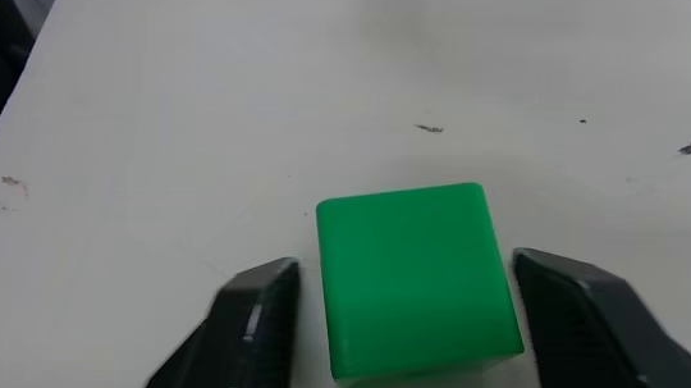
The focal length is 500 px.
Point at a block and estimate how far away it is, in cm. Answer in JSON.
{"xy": [412, 278], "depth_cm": 8.3}
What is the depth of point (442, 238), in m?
0.086
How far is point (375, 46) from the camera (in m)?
0.126
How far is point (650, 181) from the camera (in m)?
0.112
